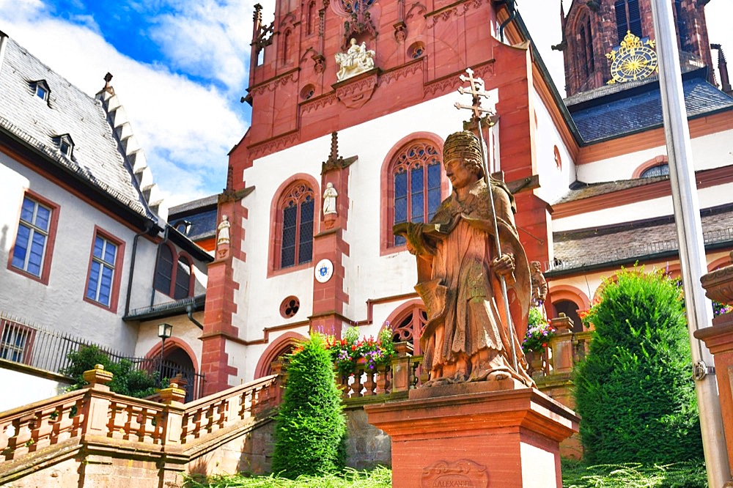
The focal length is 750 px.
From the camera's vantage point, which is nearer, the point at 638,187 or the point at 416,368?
the point at 416,368

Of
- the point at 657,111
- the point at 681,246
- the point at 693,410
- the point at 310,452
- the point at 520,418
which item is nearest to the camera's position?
the point at 520,418

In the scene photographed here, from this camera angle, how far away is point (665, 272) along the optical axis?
17797 mm

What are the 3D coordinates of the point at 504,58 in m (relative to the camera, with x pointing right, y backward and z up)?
(4.05, -21.88, 5.45)

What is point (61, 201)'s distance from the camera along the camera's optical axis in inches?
913

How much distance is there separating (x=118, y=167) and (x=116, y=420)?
1729 centimetres

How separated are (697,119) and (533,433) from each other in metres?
23.1

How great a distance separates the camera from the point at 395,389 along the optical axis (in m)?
14.4

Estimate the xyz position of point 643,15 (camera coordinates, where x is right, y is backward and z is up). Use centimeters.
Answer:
(1535, -4128, 1263)

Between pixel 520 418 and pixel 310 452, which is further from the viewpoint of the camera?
pixel 310 452

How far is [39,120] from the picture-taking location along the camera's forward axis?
24766mm

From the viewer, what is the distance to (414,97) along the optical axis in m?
23.1

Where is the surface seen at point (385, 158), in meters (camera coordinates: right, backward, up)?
(0.60, -22.91, 2.62)

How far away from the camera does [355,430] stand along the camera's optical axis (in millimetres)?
14375

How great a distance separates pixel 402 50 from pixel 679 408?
53.9ft

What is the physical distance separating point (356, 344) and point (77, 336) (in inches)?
438

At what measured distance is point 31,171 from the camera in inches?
869

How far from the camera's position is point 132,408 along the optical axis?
12.7m

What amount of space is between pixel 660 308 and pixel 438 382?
21.6 ft

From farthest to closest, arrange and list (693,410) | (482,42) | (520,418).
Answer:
(482,42) → (693,410) → (520,418)

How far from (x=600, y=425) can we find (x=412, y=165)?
12940mm

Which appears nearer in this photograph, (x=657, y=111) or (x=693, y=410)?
(x=693, y=410)

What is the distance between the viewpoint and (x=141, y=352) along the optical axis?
25.6 metres
